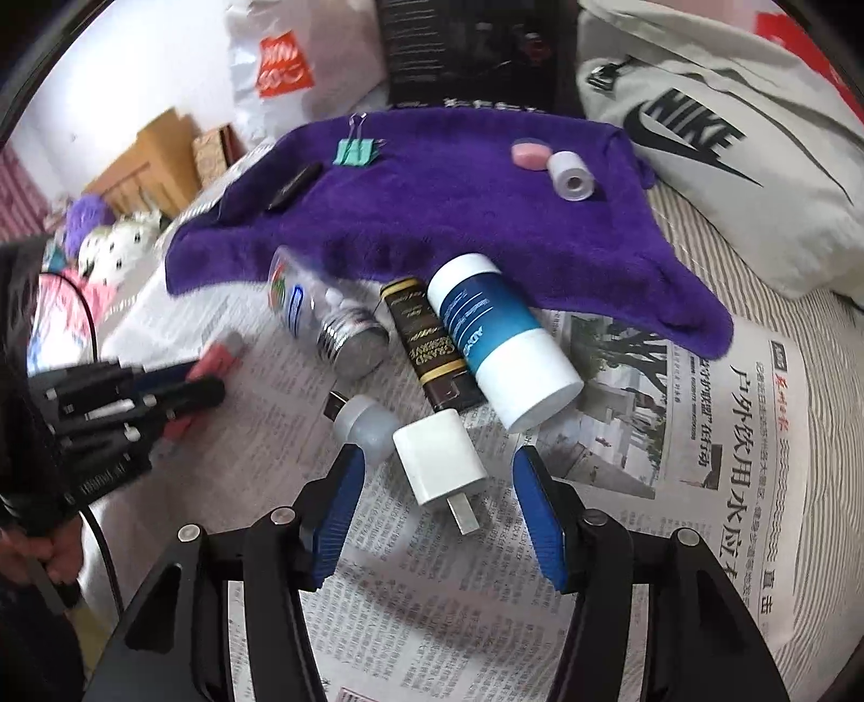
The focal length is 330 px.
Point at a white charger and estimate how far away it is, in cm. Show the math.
Location: (442, 464)
Opposite edges: (412, 490), (480, 461)
Size in pixels = √((480 − 412)² + (490 − 461)²) = 74 px
Physical size ≈ 2.4 cm
Depth = focal length × physical size / size in pixels = 330 × 2.4 / 74 = 10.7 cm
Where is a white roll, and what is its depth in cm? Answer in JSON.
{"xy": [571, 176], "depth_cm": 18.8}
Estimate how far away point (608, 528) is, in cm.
6.7
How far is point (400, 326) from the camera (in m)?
0.16
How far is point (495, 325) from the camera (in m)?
0.12
